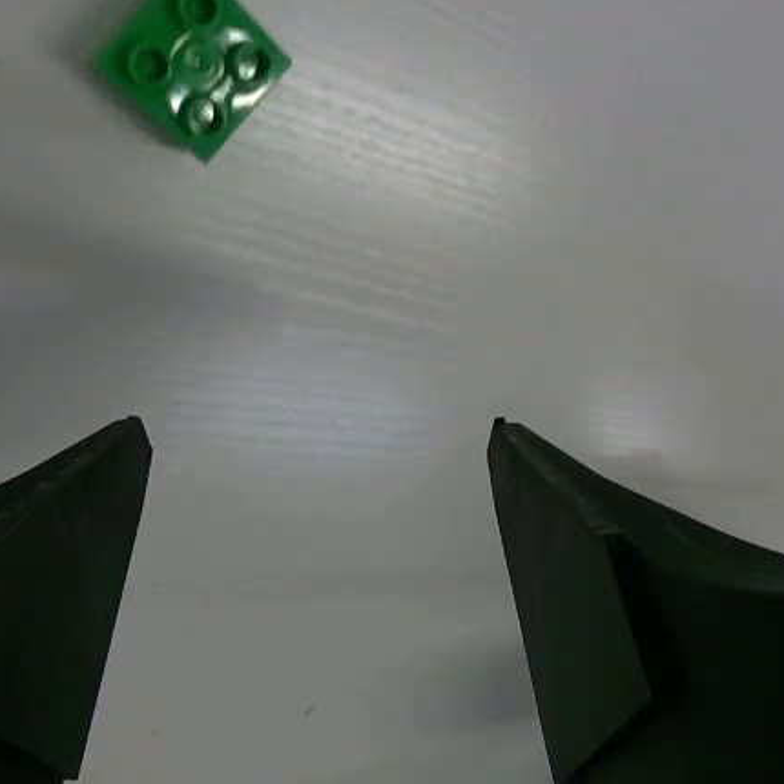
Side to side, the width of the green lego is about 0.031 m.
Looking through the camera, the green lego is about 0.154 m away.
